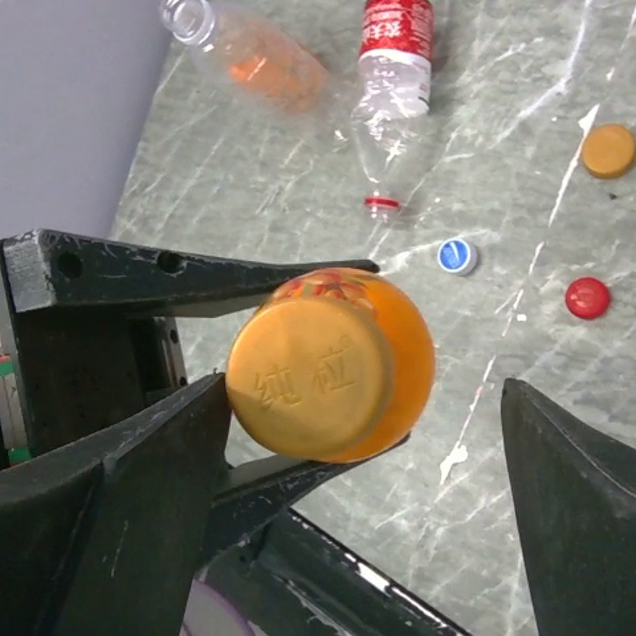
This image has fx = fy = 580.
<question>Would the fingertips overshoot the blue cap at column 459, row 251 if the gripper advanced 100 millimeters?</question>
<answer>no</answer>
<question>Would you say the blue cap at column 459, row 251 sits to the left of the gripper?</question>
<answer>no</answer>
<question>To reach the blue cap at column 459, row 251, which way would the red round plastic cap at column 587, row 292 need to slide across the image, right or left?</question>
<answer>left</answer>
